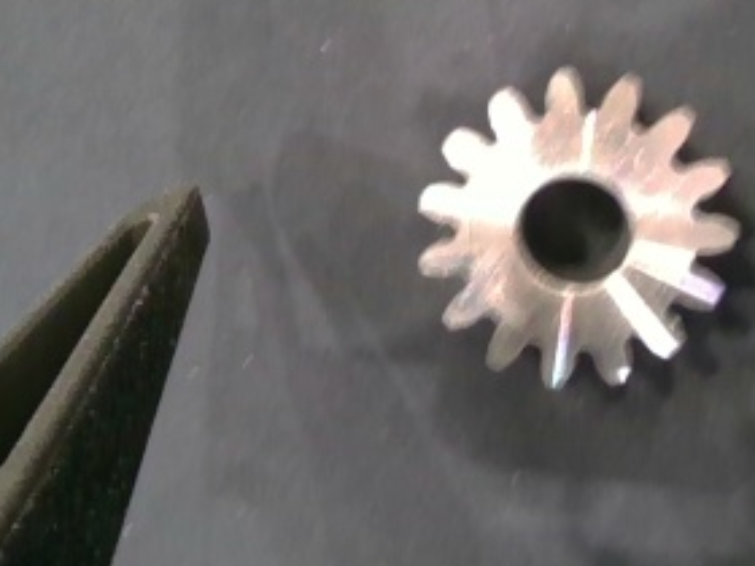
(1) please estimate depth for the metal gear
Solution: 12.9 centimetres
